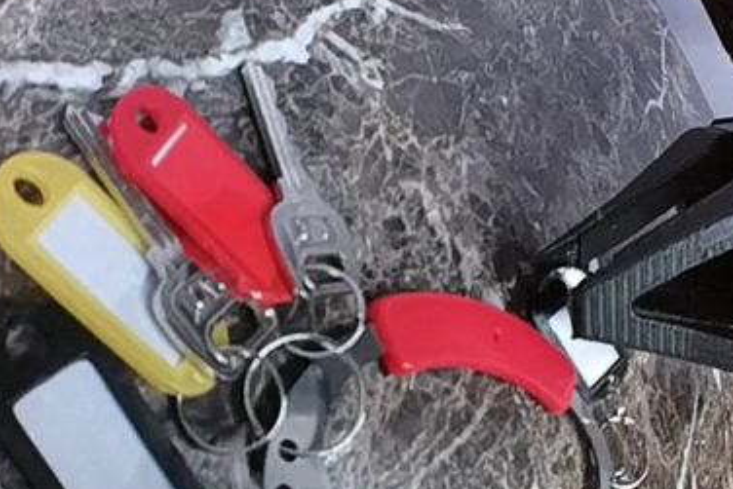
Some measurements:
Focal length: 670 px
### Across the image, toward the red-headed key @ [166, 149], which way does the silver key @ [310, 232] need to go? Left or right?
left

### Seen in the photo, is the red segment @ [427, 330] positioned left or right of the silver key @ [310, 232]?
right

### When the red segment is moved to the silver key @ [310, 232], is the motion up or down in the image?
up

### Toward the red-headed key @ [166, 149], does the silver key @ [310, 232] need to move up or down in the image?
up

